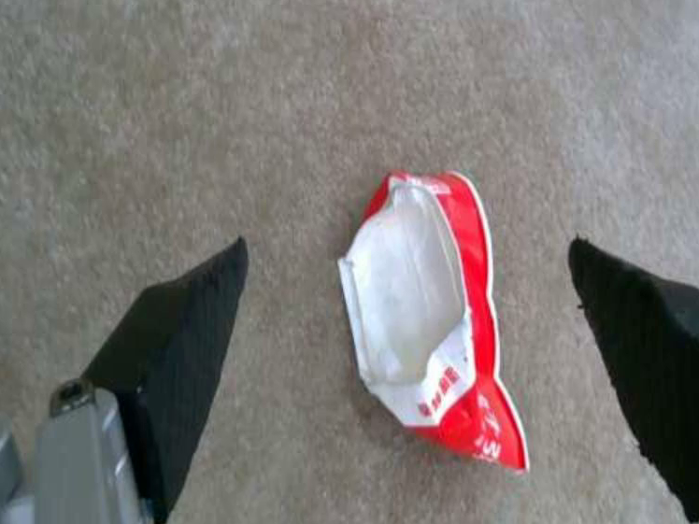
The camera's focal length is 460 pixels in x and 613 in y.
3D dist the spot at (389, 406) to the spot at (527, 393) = 11.9 centimetres
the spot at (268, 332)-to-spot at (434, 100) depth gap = 8.8 centimetres
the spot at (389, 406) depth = 26.6 centimetres
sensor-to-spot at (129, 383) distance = 8.1 centimetres
